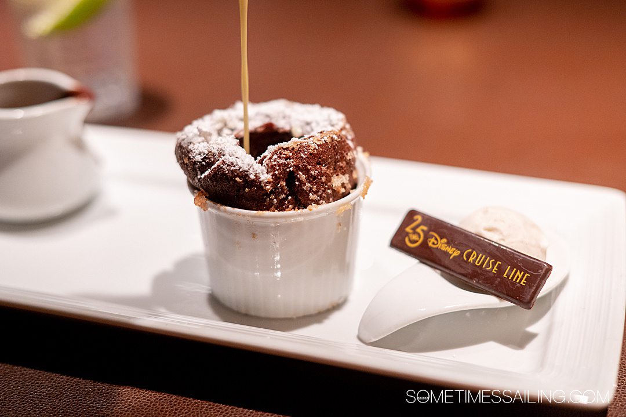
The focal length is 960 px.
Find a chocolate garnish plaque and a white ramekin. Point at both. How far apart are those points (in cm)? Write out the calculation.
Chocolate garnish plaque: at (472, 258), depth ≈ 38.7 cm
White ramekin: at (283, 254), depth ≈ 39.0 cm
Gap across the image ≈ 7.7 cm
Depth gap = 39.0 − 38.7 = 0.3 cm
Straight-line distance = √(gap across the image² + depth gap²) = √(7.7² + 0.3²) = 7.7 cm
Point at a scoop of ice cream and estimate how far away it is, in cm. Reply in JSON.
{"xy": [508, 229], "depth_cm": 40.3}
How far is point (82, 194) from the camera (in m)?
0.478
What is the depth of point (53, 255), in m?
0.446
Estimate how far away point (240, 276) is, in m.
0.399
